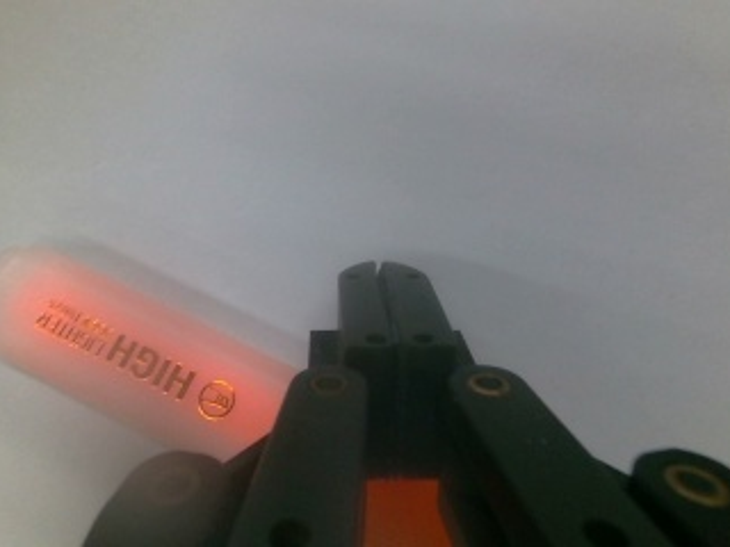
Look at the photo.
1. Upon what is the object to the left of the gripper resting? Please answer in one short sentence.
The highlighter is resting on a plain, whitish surface.
2. Depth estimate for the highlighter at (119, 352), please.
approx. 4.4 inches
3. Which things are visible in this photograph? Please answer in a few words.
A pinkish-red highlighter and a black gripper.
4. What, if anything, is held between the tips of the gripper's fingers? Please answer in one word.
Nothing
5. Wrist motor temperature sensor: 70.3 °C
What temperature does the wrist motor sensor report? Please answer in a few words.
70.3 °C
6. From where this photo was taken, how far away is the point at (664, 176)?
approx. 5.0 inches
7. Looking at this photo, what's the depth of the point at (530, 126)?
approx. 5.2 inches
8. How far are the highlighter at (119, 352) and the point at (550, 363) from each other?
approx. 3.9 inches
